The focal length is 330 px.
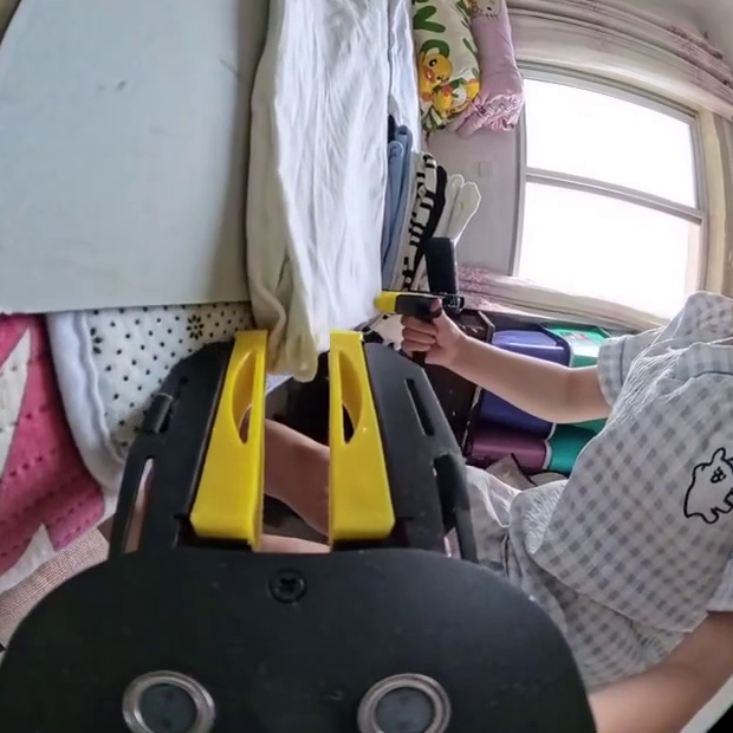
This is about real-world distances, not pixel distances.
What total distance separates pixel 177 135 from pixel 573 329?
212.5 centimetres

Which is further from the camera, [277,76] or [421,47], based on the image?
[421,47]

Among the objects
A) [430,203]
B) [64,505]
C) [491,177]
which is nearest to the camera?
[64,505]

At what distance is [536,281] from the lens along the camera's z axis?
6.545ft

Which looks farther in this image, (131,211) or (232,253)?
(232,253)

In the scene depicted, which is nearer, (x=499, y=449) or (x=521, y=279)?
(x=499, y=449)

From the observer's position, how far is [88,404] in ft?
0.278

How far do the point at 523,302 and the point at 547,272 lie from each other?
51.9 cm

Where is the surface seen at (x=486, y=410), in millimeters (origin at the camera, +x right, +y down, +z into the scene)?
(572, 214, 1548)

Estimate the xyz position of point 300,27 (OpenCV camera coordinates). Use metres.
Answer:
(-0.031, -0.228, 0.146)

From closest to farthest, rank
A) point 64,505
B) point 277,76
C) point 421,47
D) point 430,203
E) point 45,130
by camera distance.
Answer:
point 45,130
point 64,505
point 277,76
point 430,203
point 421,47

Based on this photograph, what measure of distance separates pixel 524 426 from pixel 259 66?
1739mm

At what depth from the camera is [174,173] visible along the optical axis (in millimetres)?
103

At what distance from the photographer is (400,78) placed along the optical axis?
0.604 metres

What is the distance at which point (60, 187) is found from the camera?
0.059 meters

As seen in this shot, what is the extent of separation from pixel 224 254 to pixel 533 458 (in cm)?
170.5

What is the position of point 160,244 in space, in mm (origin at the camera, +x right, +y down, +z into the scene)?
(-80, -47, 106)

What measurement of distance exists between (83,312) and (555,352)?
168.7 centimetres

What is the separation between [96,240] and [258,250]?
90 millimetres

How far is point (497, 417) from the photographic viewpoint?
156.9 centimetres

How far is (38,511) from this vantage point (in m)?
0.073

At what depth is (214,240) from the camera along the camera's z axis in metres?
0.139

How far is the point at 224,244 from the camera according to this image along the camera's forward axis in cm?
14.6
